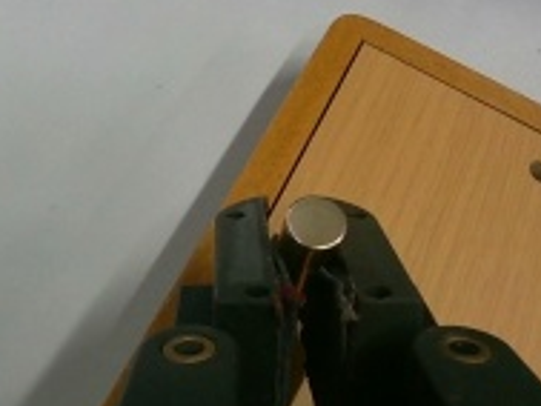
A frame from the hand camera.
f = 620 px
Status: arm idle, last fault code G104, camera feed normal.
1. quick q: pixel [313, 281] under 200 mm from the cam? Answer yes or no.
yes
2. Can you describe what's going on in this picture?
A dark gripper reaches in from the bottom of the view, with a shiny round silver piece at its fingertips. Beyond it is a light wood-grain panel with a darker, rounded border. A plain pale grey surface fills the left side.
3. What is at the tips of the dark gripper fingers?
A shiny round silver piece
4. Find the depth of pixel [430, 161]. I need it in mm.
roughly 130 mm
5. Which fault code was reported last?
The last fault code was G104.
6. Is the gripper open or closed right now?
It looks nearly closed, with only a narrow gap between its fingers.
